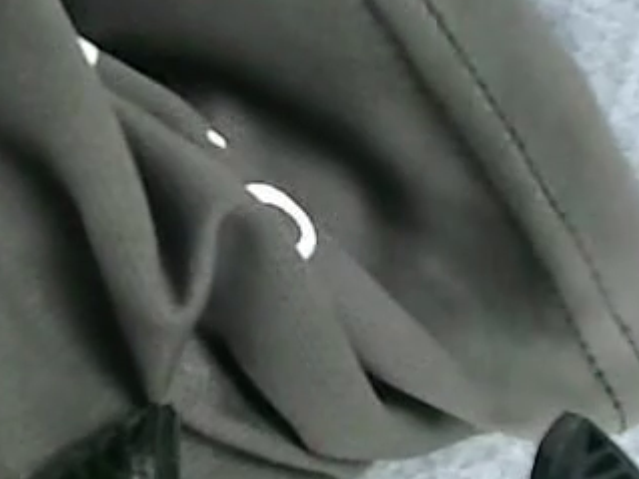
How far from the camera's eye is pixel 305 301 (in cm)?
13.0

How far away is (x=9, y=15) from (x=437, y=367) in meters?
0.08

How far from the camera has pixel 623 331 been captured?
0.441 ft

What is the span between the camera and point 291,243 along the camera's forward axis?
13.0cm

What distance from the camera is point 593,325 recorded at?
134mm

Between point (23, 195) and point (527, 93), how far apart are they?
72mm

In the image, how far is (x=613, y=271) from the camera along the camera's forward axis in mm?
135

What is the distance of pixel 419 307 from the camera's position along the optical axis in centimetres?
13.9

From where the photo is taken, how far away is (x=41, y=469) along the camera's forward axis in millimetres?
109

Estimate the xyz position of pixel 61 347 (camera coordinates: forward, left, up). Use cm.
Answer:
(12.8, 3.7, -1.6)

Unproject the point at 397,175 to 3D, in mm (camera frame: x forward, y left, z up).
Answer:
(135, -12, 10)

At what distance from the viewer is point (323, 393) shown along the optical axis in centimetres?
13.2

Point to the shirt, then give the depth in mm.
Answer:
[35,195], 124 mm

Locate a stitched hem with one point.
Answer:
(517,175)

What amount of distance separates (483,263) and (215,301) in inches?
1.60
